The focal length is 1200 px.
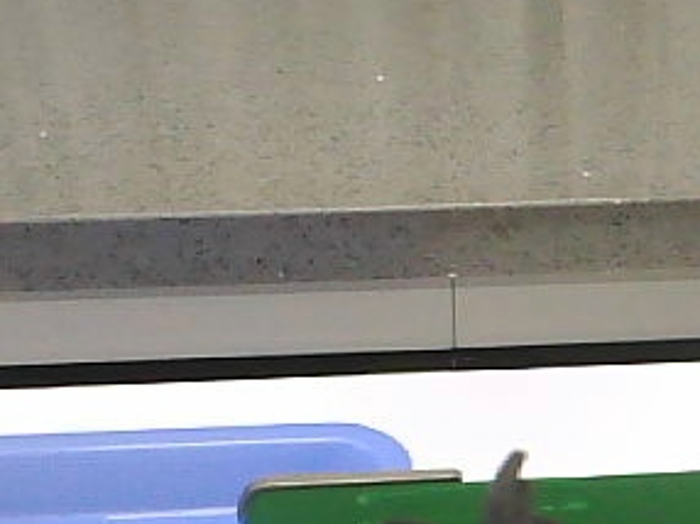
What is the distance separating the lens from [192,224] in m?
0.597

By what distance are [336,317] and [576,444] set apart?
0.144 m

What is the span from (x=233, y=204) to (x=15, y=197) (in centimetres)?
11.2

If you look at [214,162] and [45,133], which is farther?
[45,133]

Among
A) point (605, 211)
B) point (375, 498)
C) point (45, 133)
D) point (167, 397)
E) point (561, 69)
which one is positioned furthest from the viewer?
point (561, 69)

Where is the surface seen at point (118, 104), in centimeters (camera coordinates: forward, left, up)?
(74.2, 13.7, 9.4)

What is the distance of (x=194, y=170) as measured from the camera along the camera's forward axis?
64.2cm

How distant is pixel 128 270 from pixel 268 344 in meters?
0.081

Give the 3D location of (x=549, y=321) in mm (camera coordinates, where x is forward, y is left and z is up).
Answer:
(618, -104, -31)

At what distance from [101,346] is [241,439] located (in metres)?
0.140

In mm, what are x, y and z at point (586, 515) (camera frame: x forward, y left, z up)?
(409, -82, -88)

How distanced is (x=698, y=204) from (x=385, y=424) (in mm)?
188

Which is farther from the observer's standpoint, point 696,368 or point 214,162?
point 214,162

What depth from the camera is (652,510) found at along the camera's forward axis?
0.408 meters

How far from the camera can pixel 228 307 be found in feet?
2.051

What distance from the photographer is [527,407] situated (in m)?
0.590

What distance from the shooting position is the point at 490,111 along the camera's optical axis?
70.1 centimetres

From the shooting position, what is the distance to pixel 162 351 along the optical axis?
641 millimetres

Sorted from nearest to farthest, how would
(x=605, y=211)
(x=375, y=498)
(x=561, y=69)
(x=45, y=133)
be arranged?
(x=375, y=498), (x=605, y=211), (x=45, y=133), (x=561, y=69)

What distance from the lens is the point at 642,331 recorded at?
618 mm

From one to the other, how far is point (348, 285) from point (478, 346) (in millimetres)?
78

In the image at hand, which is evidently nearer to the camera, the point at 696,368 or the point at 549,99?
the point at 696,368

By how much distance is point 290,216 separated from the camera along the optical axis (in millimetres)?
591
